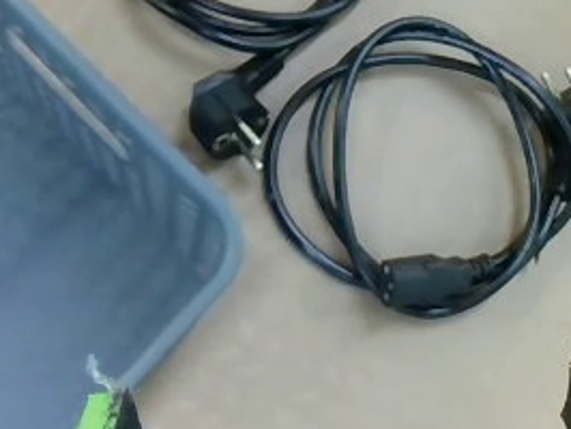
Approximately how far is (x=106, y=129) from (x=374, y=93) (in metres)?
0.168

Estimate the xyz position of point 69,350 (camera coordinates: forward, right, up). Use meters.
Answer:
(0.378, -0.109, -0.068)

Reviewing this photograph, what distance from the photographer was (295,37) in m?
0.412

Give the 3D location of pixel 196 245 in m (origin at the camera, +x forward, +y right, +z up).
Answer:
(0.351, -0.040, -0.014)

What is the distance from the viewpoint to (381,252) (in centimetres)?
40.4

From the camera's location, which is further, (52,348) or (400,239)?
(400,239)

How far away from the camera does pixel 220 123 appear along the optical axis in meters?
0.379

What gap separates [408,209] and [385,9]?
119mm

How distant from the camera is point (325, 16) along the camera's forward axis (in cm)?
41.2

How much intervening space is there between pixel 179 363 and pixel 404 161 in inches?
6.29

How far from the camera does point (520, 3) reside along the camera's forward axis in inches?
17.55

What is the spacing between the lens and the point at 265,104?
0.417 metres

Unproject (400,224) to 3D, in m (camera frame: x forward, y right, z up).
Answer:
(0.408, 0.060, -0.005)

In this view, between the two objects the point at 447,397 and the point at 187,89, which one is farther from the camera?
the point at 187,89

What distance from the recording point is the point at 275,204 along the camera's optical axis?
399 millimetres

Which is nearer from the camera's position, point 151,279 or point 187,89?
point 151,279

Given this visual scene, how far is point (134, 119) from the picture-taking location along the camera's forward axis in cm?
27.7

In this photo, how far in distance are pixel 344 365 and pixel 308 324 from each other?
0.091ft

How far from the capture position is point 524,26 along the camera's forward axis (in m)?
0.443

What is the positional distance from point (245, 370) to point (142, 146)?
14.6 centimetres

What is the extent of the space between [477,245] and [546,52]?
0.129 meters
